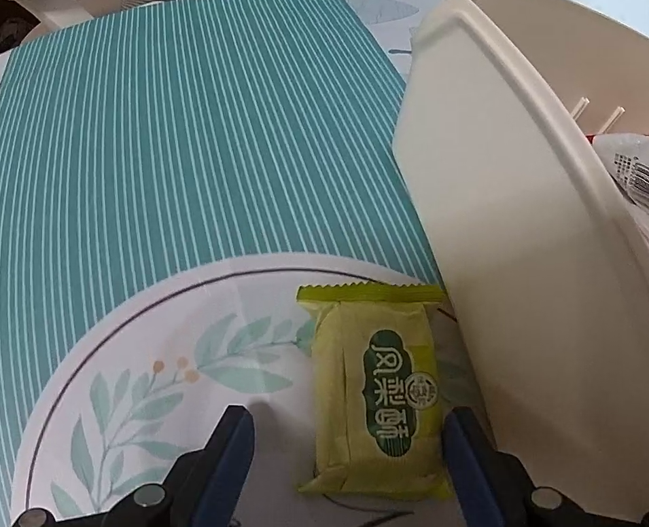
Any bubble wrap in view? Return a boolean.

false

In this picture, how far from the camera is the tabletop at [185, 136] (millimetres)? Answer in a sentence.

From where the picture was taken, the tabletop at [185, 136] is about 171 mm away.

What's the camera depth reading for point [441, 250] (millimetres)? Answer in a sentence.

Point [441, 250] lies at roughly 150 mm from the camera.

